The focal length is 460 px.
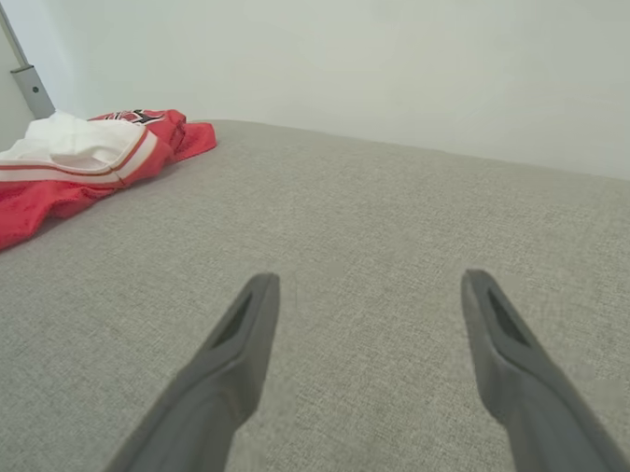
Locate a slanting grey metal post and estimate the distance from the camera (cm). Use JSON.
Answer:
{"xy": [28, 82], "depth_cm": 105.1}

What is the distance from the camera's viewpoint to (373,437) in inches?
7.08

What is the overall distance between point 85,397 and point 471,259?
0.717 feet

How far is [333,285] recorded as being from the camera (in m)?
0.262

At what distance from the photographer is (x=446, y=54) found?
533 millimetres

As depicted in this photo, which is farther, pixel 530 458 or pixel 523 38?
pixel 523 38

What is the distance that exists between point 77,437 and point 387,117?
0.524m

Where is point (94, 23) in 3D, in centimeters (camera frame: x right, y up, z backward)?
(-40.9, 39.9, -94.9)

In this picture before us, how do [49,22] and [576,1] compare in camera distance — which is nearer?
[576,1]

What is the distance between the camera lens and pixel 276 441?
0.190 m

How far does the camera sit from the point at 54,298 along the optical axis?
12.42 inches

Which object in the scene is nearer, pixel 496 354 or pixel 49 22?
pixel 496 354

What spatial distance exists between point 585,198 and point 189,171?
1.131 feet

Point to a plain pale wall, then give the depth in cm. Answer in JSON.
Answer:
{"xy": [497, 14], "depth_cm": 47.7}

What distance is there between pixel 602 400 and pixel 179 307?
0.740 feet

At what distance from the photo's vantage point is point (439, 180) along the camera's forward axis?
14.25 inches

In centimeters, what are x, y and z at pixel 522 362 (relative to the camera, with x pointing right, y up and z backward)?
(3.8, -2.3, -7.7)

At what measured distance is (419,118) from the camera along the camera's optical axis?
1.953ft

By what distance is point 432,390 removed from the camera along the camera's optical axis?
190 mm

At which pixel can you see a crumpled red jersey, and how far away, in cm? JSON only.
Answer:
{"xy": [22, 193], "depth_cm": 40.3}
